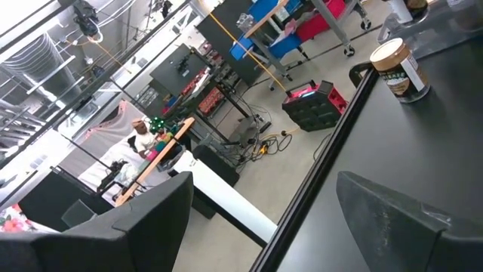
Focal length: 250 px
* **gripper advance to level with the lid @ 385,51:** 36.4 centimeters.
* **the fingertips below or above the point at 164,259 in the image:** Above.
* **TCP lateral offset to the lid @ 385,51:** Right: 24.1 centimeters.
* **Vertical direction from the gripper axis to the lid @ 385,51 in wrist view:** Up.
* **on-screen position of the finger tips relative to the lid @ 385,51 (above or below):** Below.
